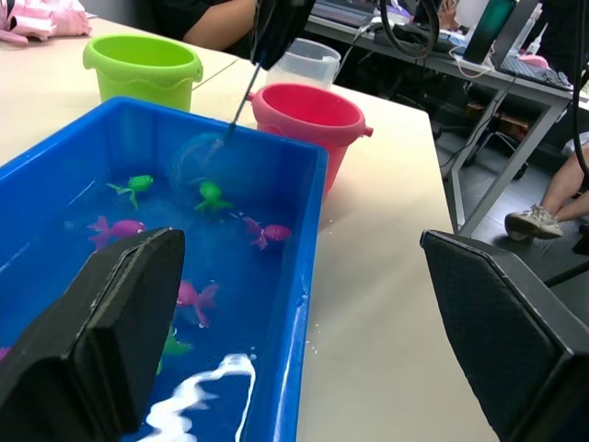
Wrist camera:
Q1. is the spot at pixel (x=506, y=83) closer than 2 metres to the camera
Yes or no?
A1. Yes

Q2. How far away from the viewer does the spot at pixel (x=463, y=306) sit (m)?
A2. 0.080 metres

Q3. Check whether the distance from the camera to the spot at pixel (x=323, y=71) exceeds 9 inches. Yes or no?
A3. Yes

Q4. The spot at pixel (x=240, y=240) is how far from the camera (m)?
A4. 0.297 metres

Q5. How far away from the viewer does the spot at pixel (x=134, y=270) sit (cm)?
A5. 6.8 centimetres

